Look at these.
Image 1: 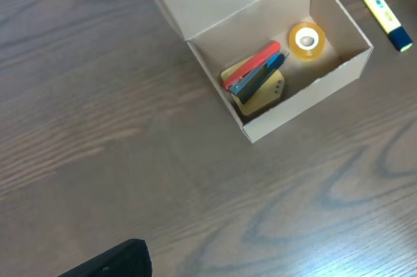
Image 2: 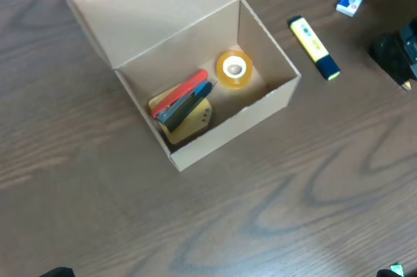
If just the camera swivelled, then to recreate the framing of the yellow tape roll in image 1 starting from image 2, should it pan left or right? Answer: left
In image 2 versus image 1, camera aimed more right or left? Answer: right
